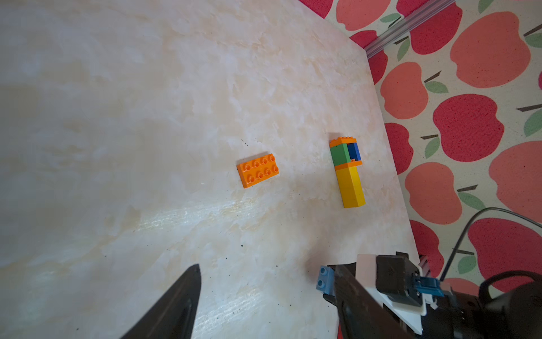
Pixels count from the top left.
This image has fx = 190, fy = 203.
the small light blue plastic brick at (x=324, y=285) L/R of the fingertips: right
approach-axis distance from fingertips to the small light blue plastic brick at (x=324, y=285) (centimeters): 10.4
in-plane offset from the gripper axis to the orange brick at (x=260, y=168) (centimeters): left: 1.0 / down: 4.0
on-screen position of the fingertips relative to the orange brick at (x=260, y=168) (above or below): below
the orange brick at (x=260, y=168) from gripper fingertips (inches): 7.4
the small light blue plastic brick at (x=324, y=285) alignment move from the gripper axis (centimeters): right: 8.1 / down: 17.2
